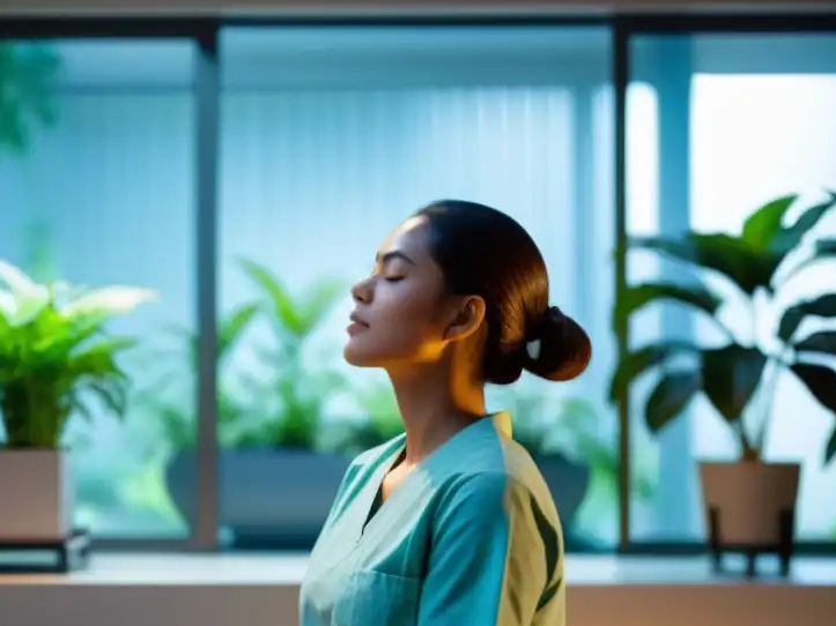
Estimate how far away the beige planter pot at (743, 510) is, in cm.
283.6
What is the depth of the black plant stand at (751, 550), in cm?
281.2
